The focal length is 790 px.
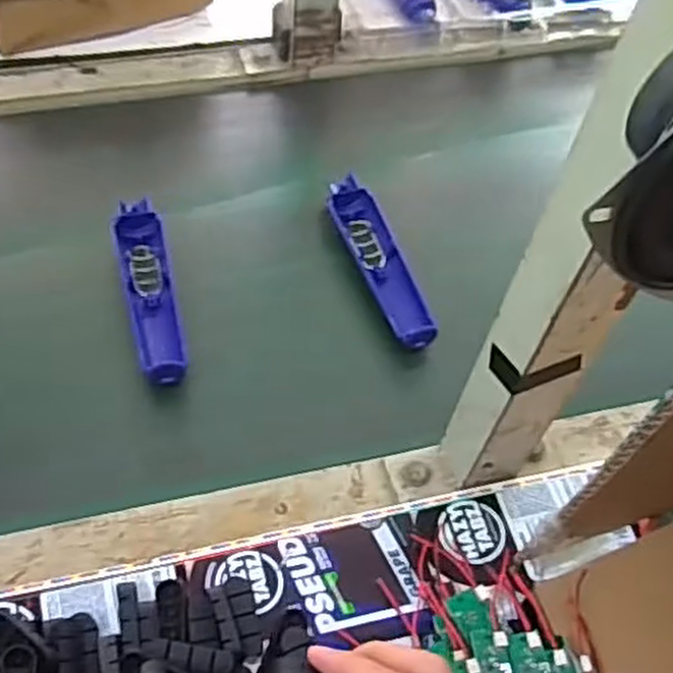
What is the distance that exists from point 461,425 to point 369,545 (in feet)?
0.320

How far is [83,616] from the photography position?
1.393 feet

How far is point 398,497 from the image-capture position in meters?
0.515

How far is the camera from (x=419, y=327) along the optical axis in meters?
0.590

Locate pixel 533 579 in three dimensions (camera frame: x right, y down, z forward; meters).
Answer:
(0.122, 0.151, 0.475)

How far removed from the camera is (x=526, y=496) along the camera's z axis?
51.0 cm

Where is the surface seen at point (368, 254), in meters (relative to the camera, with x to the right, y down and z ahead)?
(0.024, -0.062, 0.653)

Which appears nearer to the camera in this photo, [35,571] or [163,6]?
[35,571]

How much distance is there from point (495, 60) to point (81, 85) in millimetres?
389

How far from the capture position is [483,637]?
1.418 feet

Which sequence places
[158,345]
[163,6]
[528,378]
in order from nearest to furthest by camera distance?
[528,378] → [158,345] → [163,6]

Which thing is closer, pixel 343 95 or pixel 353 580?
pixel 353 580

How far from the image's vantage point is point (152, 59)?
0.771 m

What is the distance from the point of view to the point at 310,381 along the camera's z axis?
1.982 feet

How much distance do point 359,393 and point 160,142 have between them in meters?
0.321

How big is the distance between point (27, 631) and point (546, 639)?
28.9 cm

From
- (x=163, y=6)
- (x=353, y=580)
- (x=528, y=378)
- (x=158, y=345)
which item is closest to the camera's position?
(x=528, y=378)

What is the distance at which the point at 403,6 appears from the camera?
32.15 inches

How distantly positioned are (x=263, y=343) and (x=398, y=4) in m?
0.391

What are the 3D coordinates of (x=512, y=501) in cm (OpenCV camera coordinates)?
(11.5, 10.8, 50.8)

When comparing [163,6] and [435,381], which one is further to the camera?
[163,6]

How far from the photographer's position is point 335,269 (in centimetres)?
70.1

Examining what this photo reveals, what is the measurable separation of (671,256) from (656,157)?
0.052 meters
